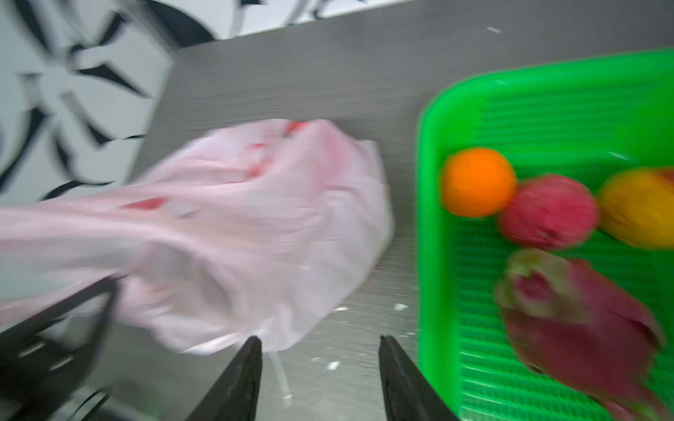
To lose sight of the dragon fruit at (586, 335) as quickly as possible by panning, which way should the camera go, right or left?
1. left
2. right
1
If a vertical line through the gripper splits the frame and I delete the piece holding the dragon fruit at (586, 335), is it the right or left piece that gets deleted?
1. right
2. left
1
